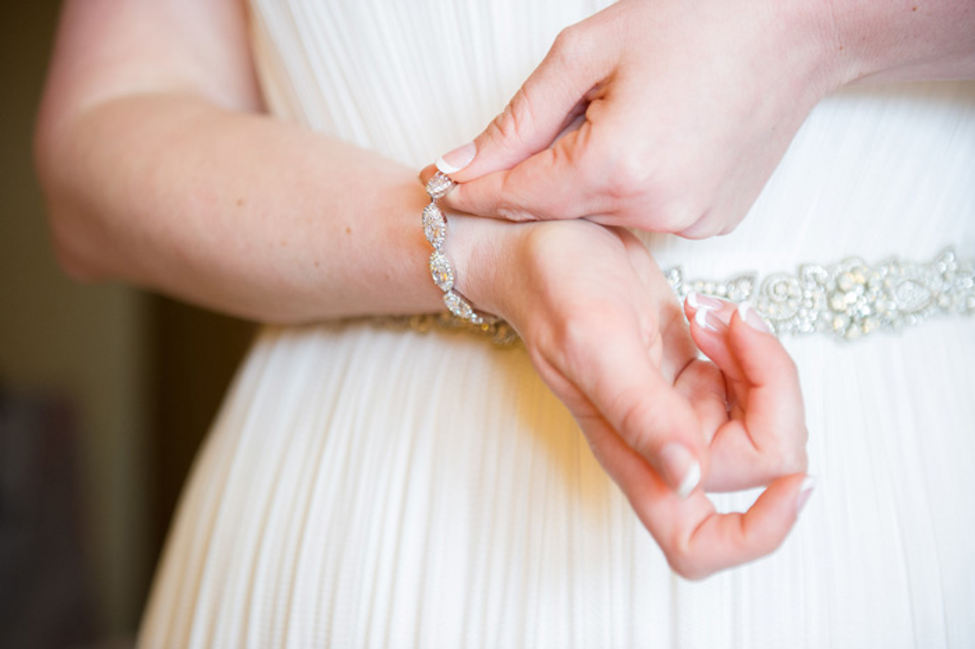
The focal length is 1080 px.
[request] does the beaded belt at (815,300) exceed 94 cm in distance from the camera
[reply] no
[request] does the surface at (217,231) exceed 100 cm in distance from the camera
[reply] no
[request] does the surface at (828,251) exceed 60 cm in distance from the camera
[reply] no
[request] does the surface at (477,347) exceed 29 cm in distance from the camera
[reply] yes
[request] does the surface at (364,483) exceed 20 cm in distance from the camera
[reply] yes
[request] How much is the distance from the surface at (364,483) to the beaded belt at (815,300) in cm? Leave out the unit.
[reply] 21.4
